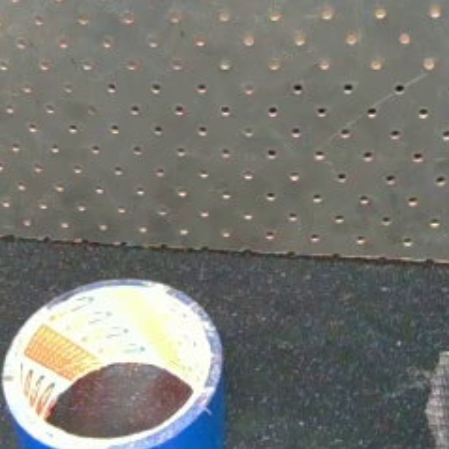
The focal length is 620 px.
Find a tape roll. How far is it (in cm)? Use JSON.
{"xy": [113, 369], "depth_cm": 30.8}
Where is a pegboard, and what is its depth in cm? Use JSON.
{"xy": [376, 47], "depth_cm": 31.4}
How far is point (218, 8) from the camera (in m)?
0.324
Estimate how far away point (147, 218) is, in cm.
38.8
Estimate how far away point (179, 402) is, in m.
0.287
